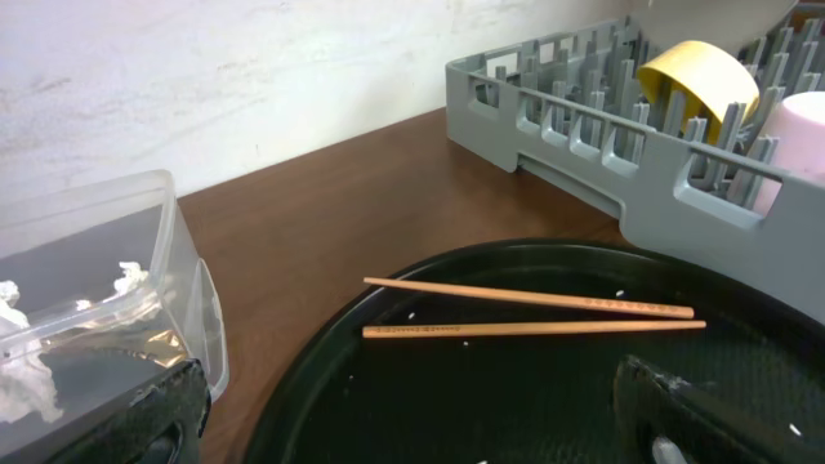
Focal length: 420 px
How far should the hand move laterally to line up with the yellow bowl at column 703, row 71? Report lengths in mm. Count right as positive. 275
Determine the axial distance between the fingertips and the yellow bowl. Report lengths in mm. 350
Up or down, in the image from the gripper's camera, to point the fingers at the yellow bowl? up
